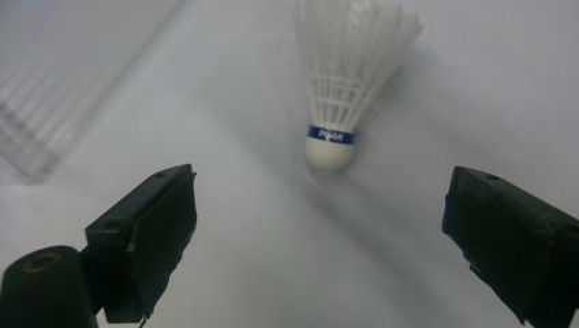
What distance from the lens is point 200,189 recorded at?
175mm

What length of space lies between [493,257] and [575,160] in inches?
5.01

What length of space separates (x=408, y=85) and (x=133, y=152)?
0.169m

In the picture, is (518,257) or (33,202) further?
(33,202)

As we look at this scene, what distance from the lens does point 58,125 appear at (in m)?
0.190

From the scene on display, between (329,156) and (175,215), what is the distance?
0.091 meters

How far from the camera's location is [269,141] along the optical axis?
0.173 metres

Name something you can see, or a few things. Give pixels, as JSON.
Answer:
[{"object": "blue band", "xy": [331, 135]}]

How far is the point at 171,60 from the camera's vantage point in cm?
18.5

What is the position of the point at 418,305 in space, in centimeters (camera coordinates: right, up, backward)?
(6.9, -7.5, -15.6)

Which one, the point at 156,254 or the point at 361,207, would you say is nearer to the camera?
the point at 156,254

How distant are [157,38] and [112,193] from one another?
10.1 centimetres

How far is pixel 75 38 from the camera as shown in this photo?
0.639 ft

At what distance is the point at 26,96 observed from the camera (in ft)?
0.640

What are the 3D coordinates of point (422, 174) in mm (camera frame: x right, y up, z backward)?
(73, -5, -161)

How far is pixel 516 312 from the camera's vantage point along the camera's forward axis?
2.68 inches

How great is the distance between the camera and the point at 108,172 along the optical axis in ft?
0.601

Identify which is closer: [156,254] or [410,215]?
[156,254]
